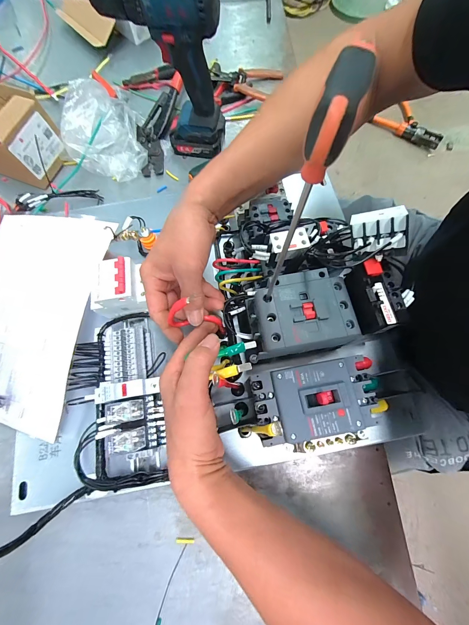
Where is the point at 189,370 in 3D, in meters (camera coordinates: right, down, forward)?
(-0.039, 0.051, 0.222)

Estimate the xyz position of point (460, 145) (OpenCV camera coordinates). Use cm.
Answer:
(107.5, -79.2, 121.5)

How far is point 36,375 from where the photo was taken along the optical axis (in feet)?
1.115

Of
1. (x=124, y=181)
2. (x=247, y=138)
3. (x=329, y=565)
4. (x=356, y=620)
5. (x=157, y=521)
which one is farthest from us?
(x=124, y=181)

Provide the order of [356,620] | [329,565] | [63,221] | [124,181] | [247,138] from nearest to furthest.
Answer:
1. [356,620]
2. [329,565]
3. [247,138]
4. [63,221]
5. [124,181]

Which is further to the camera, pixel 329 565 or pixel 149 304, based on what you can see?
pixel 149 304

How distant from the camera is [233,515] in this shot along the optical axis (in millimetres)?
207

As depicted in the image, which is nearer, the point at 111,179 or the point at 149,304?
the point at 149,304

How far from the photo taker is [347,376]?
0.276 metres

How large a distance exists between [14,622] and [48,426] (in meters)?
0.207

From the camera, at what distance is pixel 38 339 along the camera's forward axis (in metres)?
0.357

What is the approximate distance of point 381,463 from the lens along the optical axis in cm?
31.8

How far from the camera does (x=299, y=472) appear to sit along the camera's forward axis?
0.318m

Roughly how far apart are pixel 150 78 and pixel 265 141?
44.5 cm

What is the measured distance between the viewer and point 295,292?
25.9cm

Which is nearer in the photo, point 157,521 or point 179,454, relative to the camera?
point 179,454

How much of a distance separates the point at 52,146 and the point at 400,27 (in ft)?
1.660

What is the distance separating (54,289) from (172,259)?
0.739 ft

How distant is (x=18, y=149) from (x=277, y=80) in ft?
1.624

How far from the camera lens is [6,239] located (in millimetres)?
397

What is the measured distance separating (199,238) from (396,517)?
0.394m

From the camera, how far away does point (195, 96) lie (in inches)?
15.57

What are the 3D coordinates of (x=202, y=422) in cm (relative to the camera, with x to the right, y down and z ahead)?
(-2.7, 9.2, 21.5)
